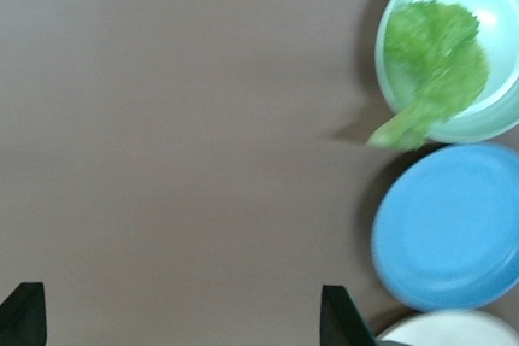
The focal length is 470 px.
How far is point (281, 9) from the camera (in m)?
0.470
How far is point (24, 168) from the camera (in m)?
0.492
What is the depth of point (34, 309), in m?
0.144
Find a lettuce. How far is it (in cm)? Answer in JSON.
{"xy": [437, 62], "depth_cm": 47.6}
